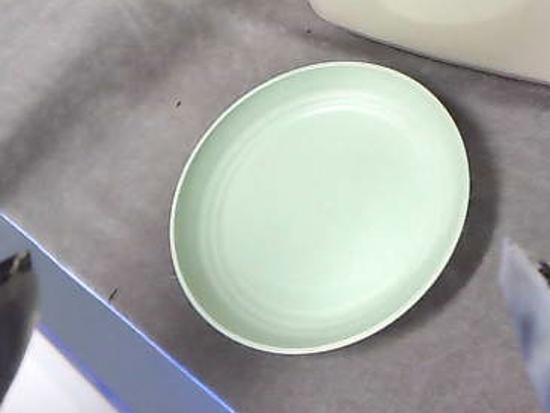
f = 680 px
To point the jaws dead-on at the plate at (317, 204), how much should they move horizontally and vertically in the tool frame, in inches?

right by 1.1, down by 5.0

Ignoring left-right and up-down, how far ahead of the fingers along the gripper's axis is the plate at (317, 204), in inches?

11.1

